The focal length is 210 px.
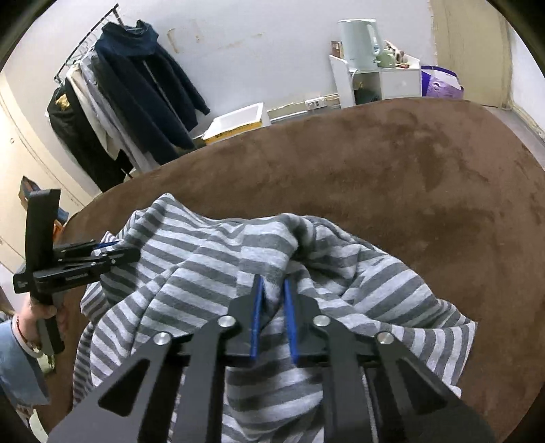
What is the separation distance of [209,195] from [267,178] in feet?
0.280

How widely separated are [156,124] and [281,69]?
0.718 m

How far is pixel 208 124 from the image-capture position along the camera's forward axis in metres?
1.146

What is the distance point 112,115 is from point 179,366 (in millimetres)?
957

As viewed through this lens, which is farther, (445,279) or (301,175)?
(301,175)

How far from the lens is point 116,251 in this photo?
0.194m

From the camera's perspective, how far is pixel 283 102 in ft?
3.540

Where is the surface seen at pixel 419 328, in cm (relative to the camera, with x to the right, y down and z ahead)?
(10.2, 7.0, 10.6)

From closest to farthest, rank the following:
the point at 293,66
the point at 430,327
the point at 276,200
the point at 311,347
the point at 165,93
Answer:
the point at 311,347
the point at 430,327
the point at 276,200
the point at 165,93
the point at 293,66

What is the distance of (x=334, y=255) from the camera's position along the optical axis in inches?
5.98

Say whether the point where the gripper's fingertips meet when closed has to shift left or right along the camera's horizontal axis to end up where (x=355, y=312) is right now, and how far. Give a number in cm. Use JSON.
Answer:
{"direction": "right", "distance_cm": 4.9}

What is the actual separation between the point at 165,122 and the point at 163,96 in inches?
6.80

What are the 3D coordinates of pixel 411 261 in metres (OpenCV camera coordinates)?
(0.124, 0.030, 0.154)

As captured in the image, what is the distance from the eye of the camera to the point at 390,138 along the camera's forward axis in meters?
0.230

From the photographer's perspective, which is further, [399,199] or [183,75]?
[183,75]

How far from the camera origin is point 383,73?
2.164ft

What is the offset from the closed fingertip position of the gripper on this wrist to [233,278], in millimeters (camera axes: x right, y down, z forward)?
(-29, 2, 24)

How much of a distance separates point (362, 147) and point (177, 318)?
0.273 m

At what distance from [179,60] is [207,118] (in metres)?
0.428

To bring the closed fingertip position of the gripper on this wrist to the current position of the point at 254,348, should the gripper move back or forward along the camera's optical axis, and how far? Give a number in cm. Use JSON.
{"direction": "back", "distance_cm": 6.3}

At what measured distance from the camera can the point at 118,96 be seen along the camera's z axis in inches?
20.94

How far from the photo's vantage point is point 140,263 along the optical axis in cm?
20.8

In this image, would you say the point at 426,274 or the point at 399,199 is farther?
the point at 399,199

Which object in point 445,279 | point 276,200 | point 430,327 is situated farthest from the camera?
point 276,200

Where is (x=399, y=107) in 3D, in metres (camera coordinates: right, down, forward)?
(0.210, -0.197, 0.255)

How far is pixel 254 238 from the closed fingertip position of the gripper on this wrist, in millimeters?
34

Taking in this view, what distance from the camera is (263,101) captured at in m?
1.070
